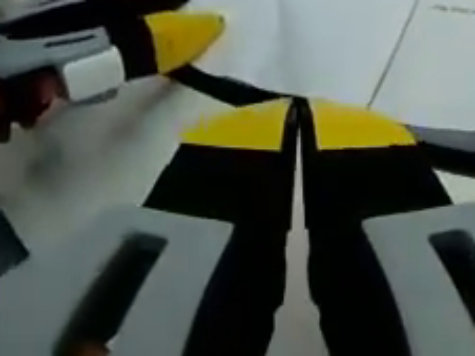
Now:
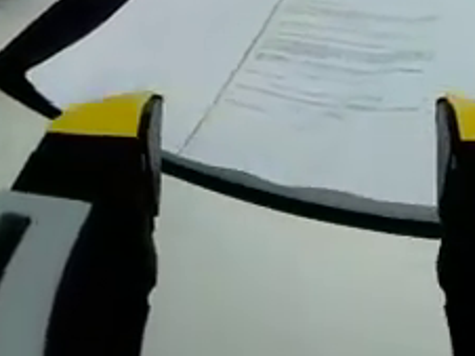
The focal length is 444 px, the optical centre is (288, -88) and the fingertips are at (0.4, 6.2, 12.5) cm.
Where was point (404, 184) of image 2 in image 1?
out of view
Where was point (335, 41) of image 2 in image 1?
out of view
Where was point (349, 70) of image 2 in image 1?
out of view
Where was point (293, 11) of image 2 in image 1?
out of view
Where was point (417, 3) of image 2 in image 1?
out of view
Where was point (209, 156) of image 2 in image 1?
[427, 111]
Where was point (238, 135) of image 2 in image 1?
[473, 65]
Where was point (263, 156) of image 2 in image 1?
out of view
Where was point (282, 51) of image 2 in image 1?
out of view
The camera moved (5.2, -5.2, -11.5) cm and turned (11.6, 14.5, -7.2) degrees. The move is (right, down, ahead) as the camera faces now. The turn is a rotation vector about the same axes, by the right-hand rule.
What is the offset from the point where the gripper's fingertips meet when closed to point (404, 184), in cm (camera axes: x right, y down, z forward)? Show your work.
In image 1: out of view, so can't triangulate
Depth by eye ≈ 20.4 cm
Right of the camera ≈ 6.3 cm
Down from the camera ≈ 14.8 cm
Offset = (right, down, depth) - fingertips = (6.3, 14.8, 20.4) - (0.4, 6.2, 12.5) = (5.9, 8.6, 7.9) cm
Is that point where the fingertips would close? no
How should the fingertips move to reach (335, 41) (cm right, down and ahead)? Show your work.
In image 1: out of view, so can't triangulate
Depth by eye ≈ 33.1 cm
Right of the camera ≈ 3.6 cm
Down from the camera ≈ 9.9 cm
Offset = (right, down, depth) - fingertips = (3.6, 9.9, 33.1) - (0.4, 6.2, 12.5) = (3.2, 3.7, 20.6) cm
Is that point where the fingertips would close? no
